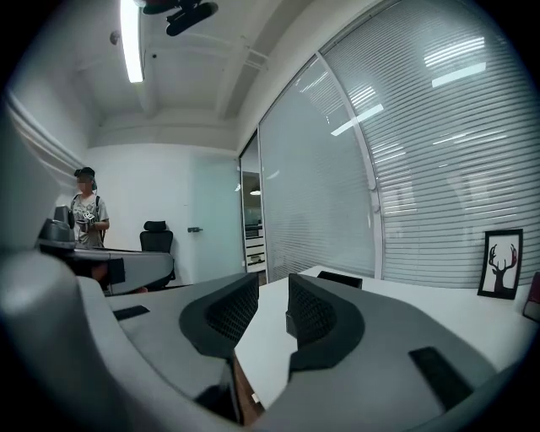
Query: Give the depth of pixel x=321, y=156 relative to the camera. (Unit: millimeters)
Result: 739 millimeters.
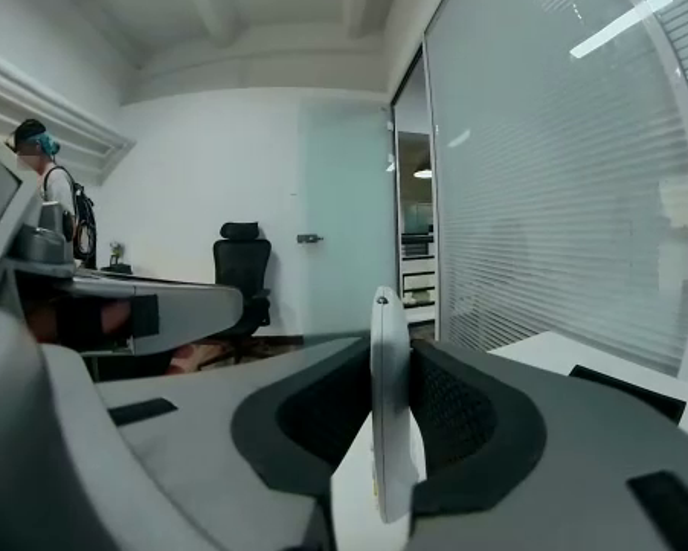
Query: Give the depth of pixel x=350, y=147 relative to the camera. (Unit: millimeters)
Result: 1961 millimeters.
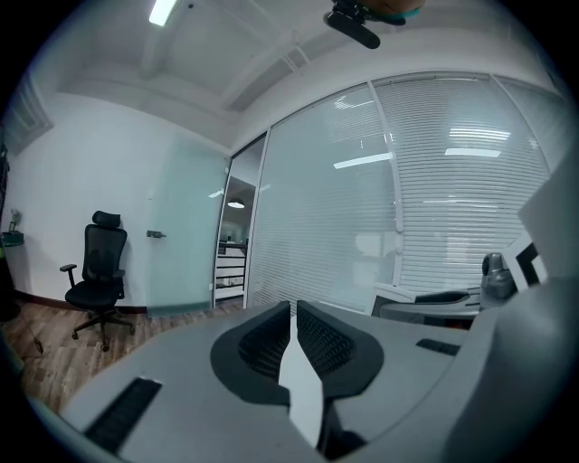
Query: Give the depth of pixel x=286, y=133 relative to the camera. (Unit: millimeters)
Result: 1139 millimeters.
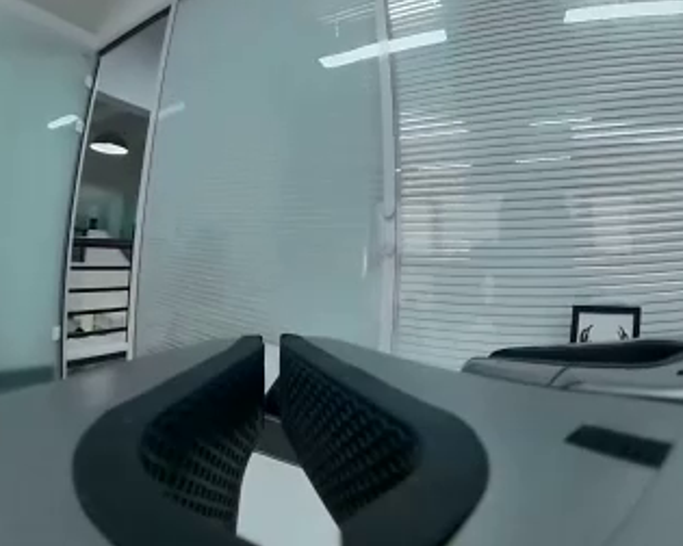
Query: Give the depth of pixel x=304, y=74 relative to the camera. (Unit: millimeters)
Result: 947 millimeters.
